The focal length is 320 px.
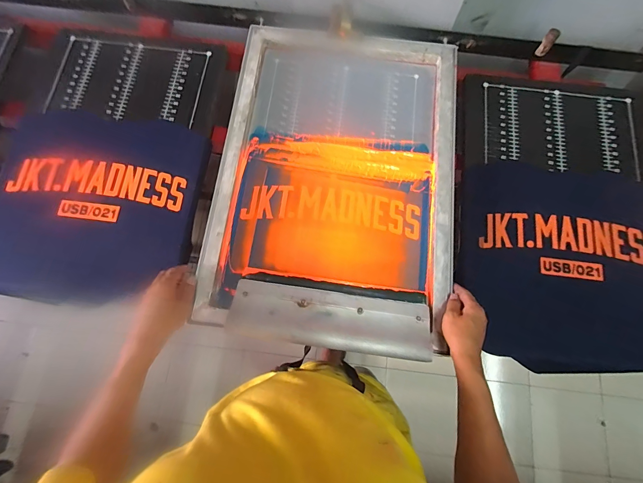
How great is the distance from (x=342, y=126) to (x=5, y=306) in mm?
1677

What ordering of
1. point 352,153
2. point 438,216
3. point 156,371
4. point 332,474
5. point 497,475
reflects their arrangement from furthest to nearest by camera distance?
point 156,371, point 352,153, point 438,216, point 497,475, point 332,474

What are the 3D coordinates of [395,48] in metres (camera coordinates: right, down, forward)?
(0.166, -0.433, 0.722)

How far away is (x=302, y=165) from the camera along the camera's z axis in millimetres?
668

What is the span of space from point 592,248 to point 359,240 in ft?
1.490

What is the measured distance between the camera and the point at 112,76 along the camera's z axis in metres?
0.712

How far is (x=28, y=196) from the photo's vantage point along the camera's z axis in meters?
0.628

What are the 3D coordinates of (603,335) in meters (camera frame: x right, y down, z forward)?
(0.604, 0.201, 0.688)

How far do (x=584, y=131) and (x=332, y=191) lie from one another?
1.836ft

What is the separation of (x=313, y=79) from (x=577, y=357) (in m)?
0.892

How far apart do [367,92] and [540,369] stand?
0.824 meters

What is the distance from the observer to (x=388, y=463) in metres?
0.292

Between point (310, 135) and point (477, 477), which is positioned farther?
point (310, 135)

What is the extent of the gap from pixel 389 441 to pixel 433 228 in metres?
0.391

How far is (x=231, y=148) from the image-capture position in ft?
2.132

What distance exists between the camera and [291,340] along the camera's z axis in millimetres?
532

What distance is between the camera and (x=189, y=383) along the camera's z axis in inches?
50.18

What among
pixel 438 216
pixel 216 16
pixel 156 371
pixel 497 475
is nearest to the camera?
pixel 497 475

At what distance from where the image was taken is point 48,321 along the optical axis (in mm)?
1427

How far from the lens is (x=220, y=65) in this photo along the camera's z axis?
721 millimetres

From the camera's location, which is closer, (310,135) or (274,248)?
(274,248)

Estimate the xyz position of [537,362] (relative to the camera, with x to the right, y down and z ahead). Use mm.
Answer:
(559, 313, 832)
